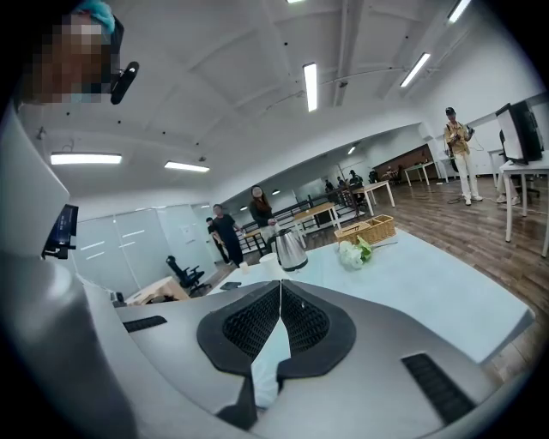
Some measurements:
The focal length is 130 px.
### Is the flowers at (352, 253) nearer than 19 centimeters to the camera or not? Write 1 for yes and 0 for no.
0

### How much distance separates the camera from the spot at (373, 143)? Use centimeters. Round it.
around 411 centimeters

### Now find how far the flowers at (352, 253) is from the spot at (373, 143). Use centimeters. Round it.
around 594 centimeters

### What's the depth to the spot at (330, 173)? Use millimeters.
around 4711 millimeters

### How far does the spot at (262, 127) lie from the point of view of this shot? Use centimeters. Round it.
around 326 centimeters

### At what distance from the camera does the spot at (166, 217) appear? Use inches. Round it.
around 110 inches

